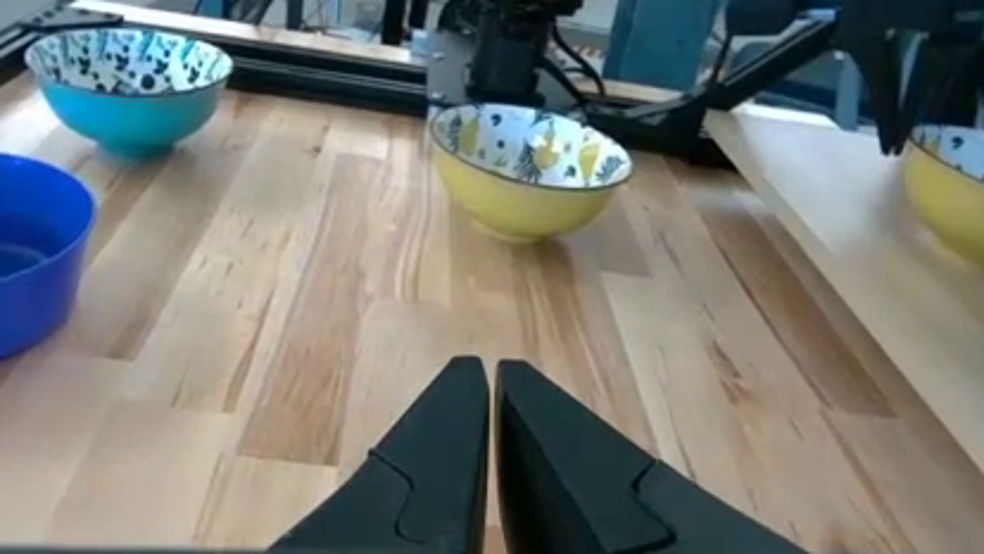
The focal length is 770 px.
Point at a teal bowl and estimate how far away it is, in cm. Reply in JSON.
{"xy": [172, 67], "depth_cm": 52.4}
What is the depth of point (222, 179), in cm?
46.7
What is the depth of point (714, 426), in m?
0.342
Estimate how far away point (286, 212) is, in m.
0.445
